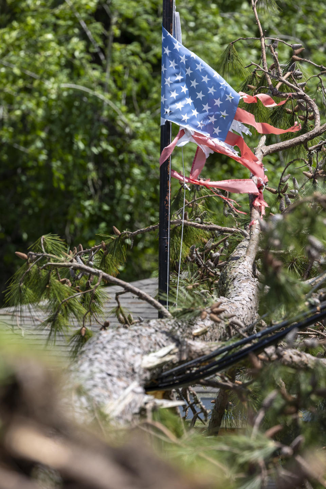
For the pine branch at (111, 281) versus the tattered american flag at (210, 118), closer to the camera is the pine branch.
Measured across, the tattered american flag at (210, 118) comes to 2.6 feet.
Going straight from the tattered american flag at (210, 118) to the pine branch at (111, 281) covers 4.1 feet.
